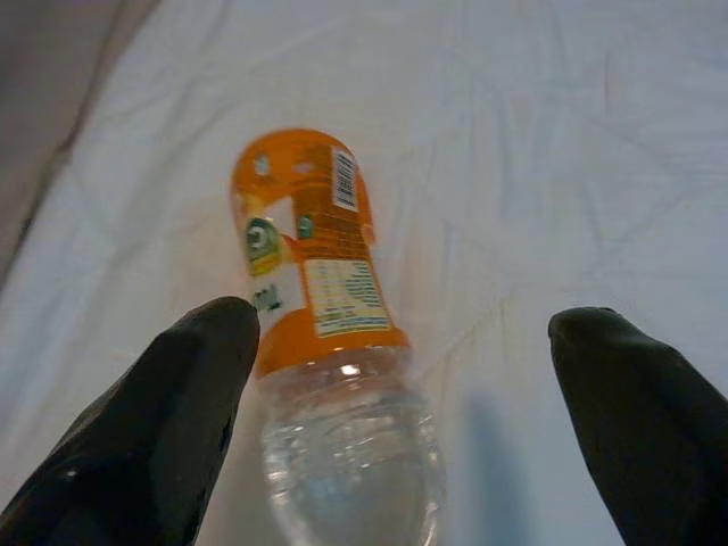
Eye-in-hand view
What's the camera's distance to the spot at pixel column 613, row 173? In centimeters, please. Format: JSON
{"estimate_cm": 22.0}

Estimate the camera's range to the spot at pixel column 188, row 55. In centimeters, please. Format: JSON
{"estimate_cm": 26.9}

Need depth of the spot at pixel column 387, row 331 from the camera. In centimeters, please. Format: JSON
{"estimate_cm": 14.6}

Check if the spot at pixel column 509, row 241 is closer to camera than the spot at pixel column 218, row 98. Format: JSON
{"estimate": true}

Looking at this photo, what's the depth of the spot at pixel column 207, row 261? In centimeters, please. Format: JSON
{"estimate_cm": 19.7}

Not the pixel distance, the real one: how far is the spot at pixel column 613, row 173 from the spot at pixel column 207, row 261? In centimeters, please. Format: JSON
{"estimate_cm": 19.2}

Range to the spot at pixel column 334, row 296? In centimeters, please. Format: JSON
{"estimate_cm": 14.5}

